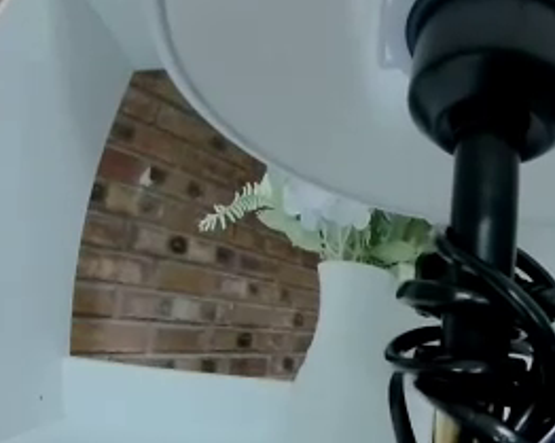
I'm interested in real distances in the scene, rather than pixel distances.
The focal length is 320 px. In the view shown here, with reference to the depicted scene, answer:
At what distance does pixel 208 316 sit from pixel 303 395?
0.502m

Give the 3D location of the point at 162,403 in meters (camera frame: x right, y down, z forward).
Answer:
(-0.148, 0.192, 0.354)

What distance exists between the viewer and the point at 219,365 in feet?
2.242

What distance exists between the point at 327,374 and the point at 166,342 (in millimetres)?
491

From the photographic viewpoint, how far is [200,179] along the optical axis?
72.7 centimetres

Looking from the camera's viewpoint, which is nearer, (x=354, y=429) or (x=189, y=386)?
(x=354, y=429)

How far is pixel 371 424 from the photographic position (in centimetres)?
20.5

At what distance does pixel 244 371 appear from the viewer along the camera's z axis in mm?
719

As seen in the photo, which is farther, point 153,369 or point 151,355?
point 151,355

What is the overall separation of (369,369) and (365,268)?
7.9cm

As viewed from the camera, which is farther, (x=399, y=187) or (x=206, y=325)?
(x=206, y=325)

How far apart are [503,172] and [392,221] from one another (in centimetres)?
15.3

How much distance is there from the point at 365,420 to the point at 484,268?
198 mm

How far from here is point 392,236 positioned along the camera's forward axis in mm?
232

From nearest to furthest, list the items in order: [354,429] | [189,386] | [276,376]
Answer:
[354,429]
[189,386]
[276,376]

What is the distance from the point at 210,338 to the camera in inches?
27.02

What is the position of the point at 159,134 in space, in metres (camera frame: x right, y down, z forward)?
(-0.225, -0.167, 0.679)

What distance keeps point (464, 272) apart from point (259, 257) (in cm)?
74.0

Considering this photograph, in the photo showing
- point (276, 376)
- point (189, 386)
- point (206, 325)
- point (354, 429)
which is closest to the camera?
point (354, 429)

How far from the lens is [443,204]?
13.2 centimetres

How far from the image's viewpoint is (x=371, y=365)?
0.731 ft

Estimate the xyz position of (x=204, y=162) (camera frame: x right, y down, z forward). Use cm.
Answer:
(-15.0, -12.2, 73.6)

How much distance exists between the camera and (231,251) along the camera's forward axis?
75.3 centimetres
